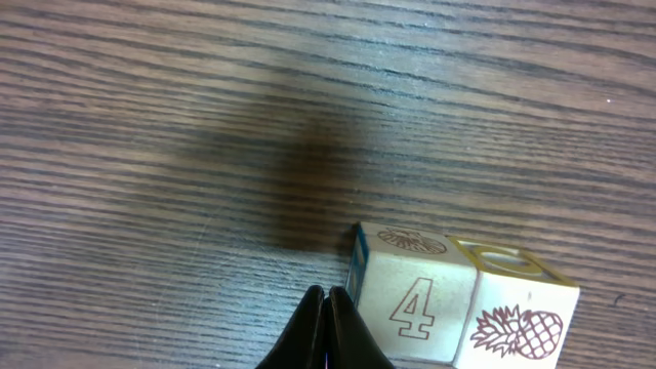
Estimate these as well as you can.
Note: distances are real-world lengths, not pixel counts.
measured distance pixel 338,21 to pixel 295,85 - 2.5 cm
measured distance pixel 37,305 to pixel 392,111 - 14.8 cm
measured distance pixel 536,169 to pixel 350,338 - 9.2 cm
